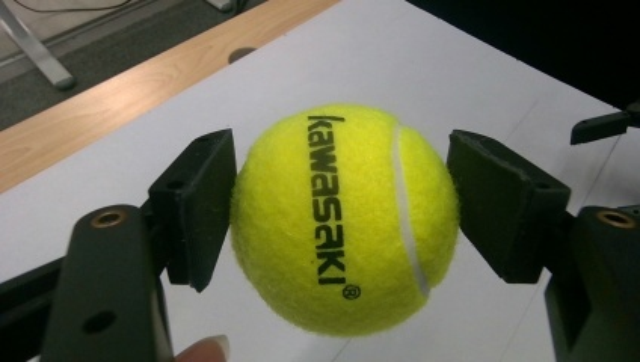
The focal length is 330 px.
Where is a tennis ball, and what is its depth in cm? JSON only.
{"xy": [344, 204], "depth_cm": 6.4}
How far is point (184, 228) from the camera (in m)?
0.074
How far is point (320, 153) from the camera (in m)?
0.068
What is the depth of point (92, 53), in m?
1.401
